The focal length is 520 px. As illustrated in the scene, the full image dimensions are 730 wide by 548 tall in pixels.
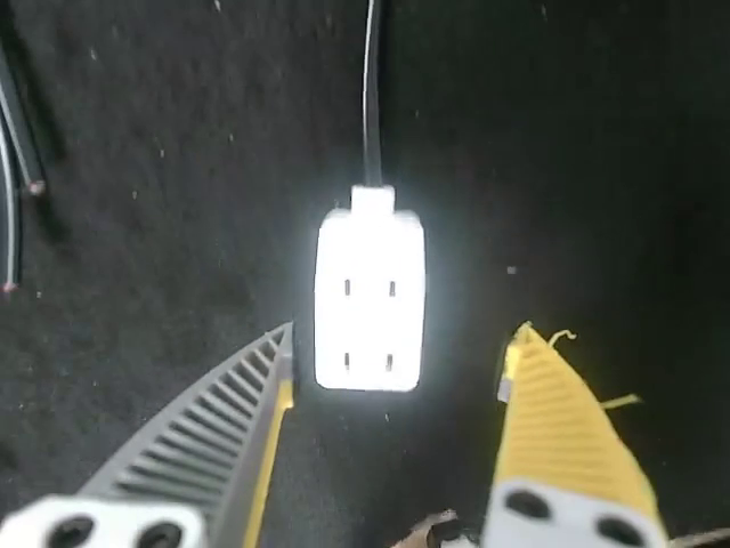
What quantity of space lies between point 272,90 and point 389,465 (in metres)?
0.128

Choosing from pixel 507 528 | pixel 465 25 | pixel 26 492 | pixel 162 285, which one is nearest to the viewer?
pixel 507 528

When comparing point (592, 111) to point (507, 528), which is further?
point (592, 111)

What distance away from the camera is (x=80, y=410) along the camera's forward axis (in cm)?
17.5

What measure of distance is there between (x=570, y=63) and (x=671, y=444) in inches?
5.17

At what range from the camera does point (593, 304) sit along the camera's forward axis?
0.163m

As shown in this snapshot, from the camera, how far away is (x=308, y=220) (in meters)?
0.154

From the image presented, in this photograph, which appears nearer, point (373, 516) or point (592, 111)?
point (592, 111)

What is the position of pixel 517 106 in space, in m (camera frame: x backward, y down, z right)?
(-0.145, -0.045, 0.046)

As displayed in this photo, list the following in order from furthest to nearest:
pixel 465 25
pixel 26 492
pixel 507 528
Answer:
1. pixel 26 492
2. pixel 465 25
3. pixel 507 528

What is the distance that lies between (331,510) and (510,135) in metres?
0.141

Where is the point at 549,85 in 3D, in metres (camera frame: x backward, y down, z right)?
(-0.143, -0.050, 0.054)

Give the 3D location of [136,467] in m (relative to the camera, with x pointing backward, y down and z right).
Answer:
(-0.084, 0.032, -0.035)

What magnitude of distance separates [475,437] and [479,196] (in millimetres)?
83

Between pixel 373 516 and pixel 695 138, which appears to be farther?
pixel 373 516

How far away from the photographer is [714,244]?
6.15 inches

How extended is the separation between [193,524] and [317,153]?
103 millimetres

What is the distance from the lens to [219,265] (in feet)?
0.520

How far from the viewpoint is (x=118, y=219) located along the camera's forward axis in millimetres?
154

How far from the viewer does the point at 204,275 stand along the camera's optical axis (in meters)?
0.159

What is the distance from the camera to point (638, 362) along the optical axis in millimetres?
168

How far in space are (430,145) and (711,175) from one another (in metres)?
0.082

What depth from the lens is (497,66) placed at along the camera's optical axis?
0.463ft
